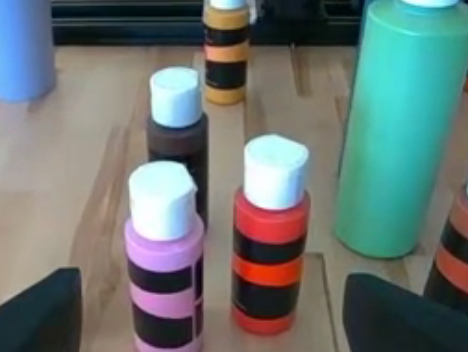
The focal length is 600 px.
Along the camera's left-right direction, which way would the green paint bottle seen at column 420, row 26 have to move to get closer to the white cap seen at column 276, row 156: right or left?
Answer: left
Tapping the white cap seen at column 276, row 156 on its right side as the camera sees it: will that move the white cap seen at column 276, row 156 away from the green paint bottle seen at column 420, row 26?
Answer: yes
